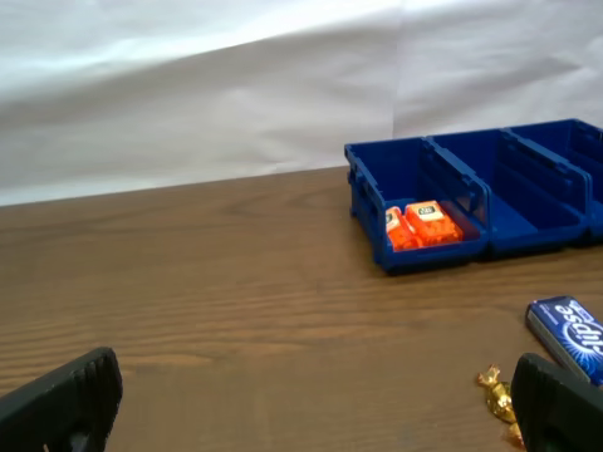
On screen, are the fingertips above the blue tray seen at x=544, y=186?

nope

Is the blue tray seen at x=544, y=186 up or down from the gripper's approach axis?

down

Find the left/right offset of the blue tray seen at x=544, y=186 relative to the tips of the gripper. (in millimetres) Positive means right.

228

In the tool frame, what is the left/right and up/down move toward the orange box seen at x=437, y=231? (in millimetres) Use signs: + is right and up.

(108, -108)

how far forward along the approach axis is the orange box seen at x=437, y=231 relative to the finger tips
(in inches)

11.5

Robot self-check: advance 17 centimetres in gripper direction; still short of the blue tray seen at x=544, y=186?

yep

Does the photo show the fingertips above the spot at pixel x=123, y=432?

yep

